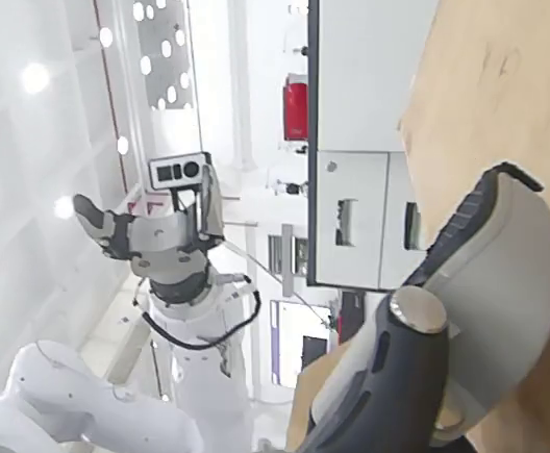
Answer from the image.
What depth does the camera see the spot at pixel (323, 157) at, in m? Roughly 1.021 m.
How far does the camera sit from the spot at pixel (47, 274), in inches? Roughly 209.2 in.
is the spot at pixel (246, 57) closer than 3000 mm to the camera Nope.
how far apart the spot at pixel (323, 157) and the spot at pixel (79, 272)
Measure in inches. Roughly 209.2 in.
